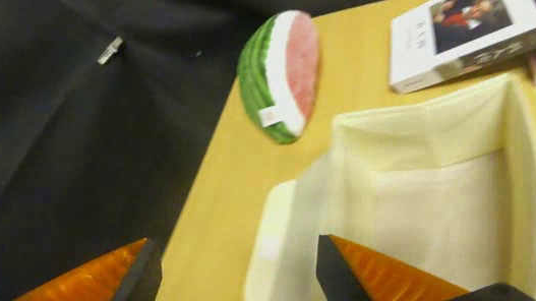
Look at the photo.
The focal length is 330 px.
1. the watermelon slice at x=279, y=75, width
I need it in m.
Best guess: 0.152 metres.
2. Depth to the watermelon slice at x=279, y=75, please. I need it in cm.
Approximately 57.5 centimetres.
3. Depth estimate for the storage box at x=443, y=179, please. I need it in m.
Looks like 0.368 metres.
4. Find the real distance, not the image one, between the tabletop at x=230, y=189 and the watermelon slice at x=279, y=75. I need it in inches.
Just about 10.6 inches.
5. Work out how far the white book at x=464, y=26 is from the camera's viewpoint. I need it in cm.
It's roughly 40.5 centimetres from the lens.
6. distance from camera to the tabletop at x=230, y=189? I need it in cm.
About 63.5 centimetres from the camera.
